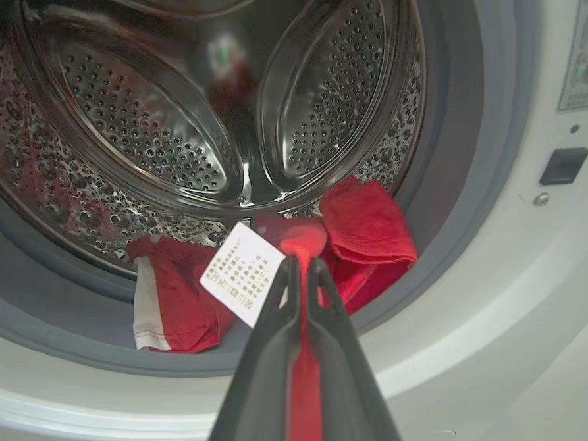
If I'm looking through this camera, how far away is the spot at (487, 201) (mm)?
187 millimetres

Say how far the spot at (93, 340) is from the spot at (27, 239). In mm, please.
83 millimetres

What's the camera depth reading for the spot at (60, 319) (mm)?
204 millimetres

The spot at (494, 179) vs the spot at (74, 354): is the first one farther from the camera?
nope

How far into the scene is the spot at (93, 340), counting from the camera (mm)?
214 millimetres

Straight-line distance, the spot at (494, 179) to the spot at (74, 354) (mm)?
286 millimetres

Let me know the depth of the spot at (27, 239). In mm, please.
216 millimetres

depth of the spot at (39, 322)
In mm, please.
192 millimetres

